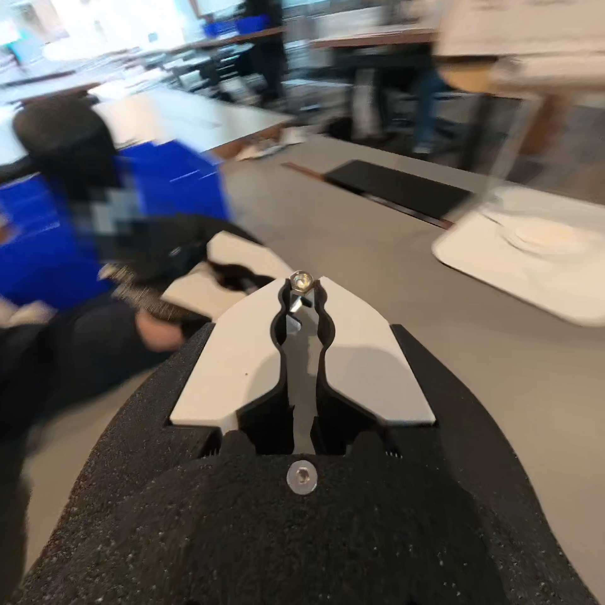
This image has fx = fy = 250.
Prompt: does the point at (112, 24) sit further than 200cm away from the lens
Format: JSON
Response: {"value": true}

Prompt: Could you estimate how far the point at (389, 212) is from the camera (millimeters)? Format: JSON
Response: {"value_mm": 391}

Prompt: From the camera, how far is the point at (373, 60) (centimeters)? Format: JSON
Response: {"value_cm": 150.2}

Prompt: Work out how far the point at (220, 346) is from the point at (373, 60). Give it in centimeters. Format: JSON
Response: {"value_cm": 207.6}

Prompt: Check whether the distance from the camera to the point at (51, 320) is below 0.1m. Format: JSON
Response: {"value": false}

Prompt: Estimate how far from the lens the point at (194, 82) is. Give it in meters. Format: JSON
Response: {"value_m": 3.475}

